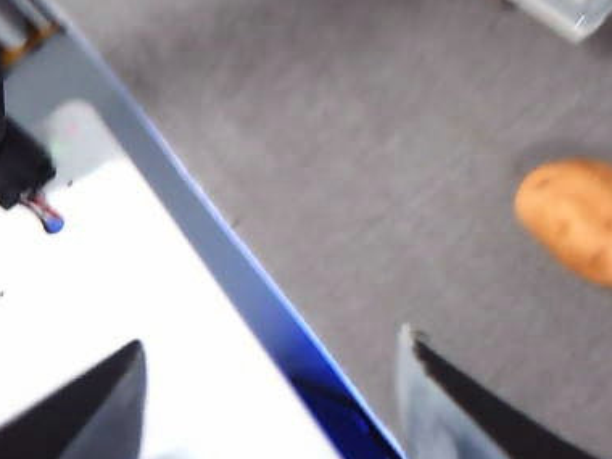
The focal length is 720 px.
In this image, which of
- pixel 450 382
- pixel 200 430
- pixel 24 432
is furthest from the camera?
pixel 200 430

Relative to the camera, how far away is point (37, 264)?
0.567 metres

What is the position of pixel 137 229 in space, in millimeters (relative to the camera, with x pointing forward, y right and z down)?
(558, -130, 0)

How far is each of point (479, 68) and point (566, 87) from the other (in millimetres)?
62

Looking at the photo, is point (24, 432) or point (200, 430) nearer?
point (24, 432)

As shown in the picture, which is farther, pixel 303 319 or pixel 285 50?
pixel 285 50

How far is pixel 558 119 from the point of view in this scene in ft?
1.661

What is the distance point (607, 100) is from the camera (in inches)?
19.77

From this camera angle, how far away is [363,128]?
21.38 inches

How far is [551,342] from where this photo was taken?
44.8cm

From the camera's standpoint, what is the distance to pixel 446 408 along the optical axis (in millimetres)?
108

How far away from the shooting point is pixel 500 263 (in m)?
0.476

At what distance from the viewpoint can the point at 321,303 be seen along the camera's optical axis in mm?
496

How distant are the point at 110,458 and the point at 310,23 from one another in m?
0.530

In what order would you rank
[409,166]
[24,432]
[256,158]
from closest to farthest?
[24,432], [409,166], [256,158]

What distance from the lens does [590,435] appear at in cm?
42.3

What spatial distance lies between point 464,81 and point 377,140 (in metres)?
0.077

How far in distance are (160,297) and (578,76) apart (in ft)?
1.104

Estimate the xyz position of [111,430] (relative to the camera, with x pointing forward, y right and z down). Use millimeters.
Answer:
(108, -29, 30)

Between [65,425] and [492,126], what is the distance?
1.524 ft

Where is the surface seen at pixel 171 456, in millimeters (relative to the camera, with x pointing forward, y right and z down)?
(480, -89, 150)

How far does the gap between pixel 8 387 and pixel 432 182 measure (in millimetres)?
342
